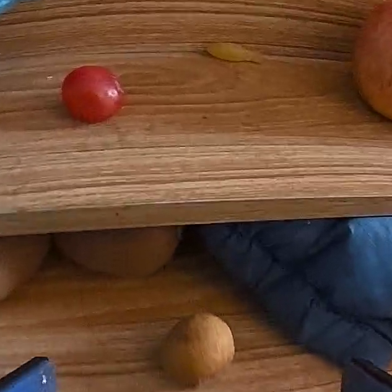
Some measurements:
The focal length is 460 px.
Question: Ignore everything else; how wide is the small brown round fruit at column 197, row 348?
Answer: ~3.2 cm.

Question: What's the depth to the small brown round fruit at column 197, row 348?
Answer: ~17.3 cm.

